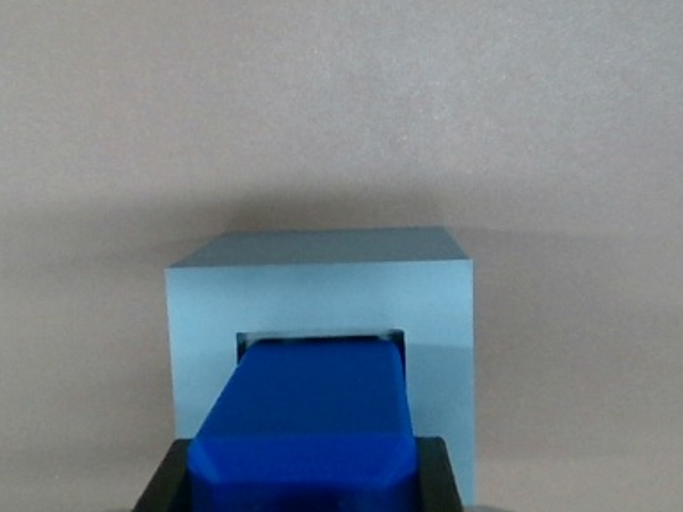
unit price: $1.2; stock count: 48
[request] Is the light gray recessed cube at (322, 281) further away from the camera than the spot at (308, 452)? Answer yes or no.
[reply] yes
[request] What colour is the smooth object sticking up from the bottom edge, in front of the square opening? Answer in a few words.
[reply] Deep blue
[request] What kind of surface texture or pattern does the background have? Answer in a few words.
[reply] Plain, with a fine grain
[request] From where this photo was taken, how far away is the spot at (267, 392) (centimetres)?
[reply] 16.9
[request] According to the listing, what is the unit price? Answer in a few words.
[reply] $1.2
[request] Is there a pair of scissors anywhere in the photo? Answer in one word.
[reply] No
